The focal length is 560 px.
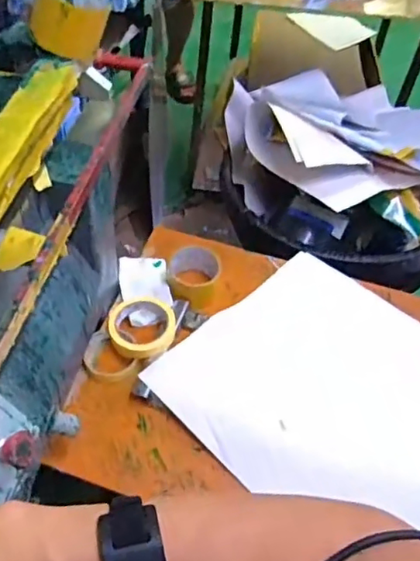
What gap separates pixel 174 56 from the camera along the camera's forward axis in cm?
238.4

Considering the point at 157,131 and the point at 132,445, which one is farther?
the point at 157,131

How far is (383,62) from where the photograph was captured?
7.459ft

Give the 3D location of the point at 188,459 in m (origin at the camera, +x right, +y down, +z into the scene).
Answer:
(-0.030, 0.239, 0.757)

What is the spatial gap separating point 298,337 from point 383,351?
0.126 m

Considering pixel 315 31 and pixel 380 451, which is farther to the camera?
pixel 315 31

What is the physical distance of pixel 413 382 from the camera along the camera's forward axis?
33.37 inches

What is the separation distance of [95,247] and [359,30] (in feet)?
6.450

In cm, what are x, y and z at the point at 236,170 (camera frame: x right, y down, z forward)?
(5.7, -24.7, 127.6)

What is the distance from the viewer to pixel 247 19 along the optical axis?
229.2 centimetres

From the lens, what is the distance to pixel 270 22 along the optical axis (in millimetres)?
2147

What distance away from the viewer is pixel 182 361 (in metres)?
0.813

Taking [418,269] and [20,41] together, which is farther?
[418,269]

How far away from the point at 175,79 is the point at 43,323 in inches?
77.69

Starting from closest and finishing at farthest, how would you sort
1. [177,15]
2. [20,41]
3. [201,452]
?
[20,41]
[201,452]
[177,15]

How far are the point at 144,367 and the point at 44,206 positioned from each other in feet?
0.946

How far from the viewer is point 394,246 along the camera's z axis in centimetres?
131.0

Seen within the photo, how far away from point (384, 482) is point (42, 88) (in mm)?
634

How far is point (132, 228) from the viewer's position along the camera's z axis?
1.850 m

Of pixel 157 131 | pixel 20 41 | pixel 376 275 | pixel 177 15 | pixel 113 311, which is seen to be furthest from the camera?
pixel 177 15

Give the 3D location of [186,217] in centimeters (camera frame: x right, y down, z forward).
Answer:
(-9.0, -22.7, 204.4)

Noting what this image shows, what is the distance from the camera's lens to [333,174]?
1.113 m

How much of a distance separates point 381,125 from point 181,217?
33.40 inches
